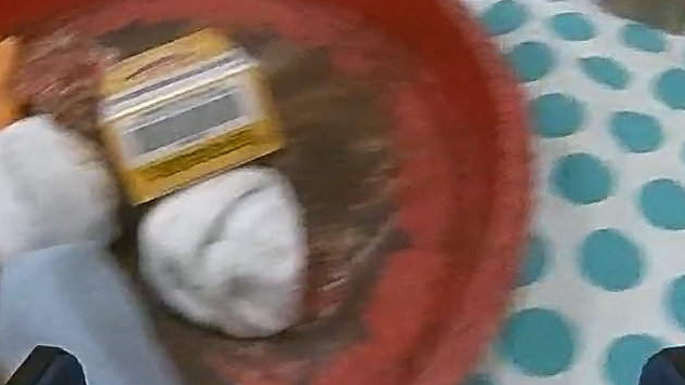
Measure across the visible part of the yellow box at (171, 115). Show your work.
True span ≈ 5.5 cm
Opposite edges: (105, 142), (265, 79)
Span in the image = √((265 − 105)² + (142 − 79)²) = 172 px
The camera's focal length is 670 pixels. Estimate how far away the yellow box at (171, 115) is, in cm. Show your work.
Distance from the camera = focal length × true span / span in the image = 670 × 5.5 / 172 = 21.4 cm
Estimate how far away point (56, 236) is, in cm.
19.9
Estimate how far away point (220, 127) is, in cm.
20.8
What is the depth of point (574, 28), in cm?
30.7
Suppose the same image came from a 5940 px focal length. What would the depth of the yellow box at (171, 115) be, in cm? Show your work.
Distance from the camera = focal length × true span / span in the image = 5940 × 5.5 / 172 = 189.9 cm
